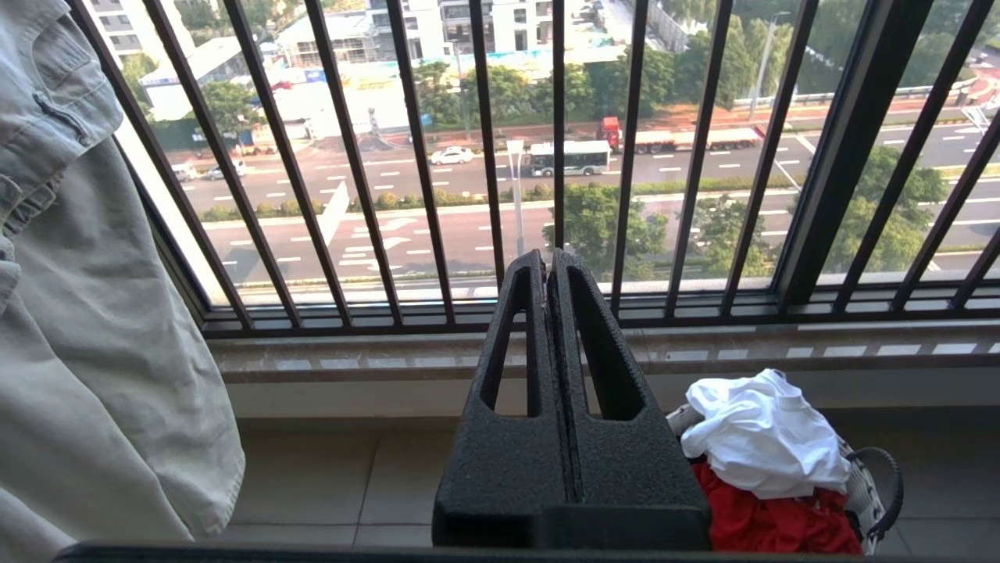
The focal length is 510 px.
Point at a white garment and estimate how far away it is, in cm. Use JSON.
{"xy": [766, 439], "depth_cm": 80.8}
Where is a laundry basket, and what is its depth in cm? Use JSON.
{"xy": [876, 517], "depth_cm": 78.7}
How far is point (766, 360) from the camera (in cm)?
111.0
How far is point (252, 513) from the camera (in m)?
1.218
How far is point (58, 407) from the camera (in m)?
0.472
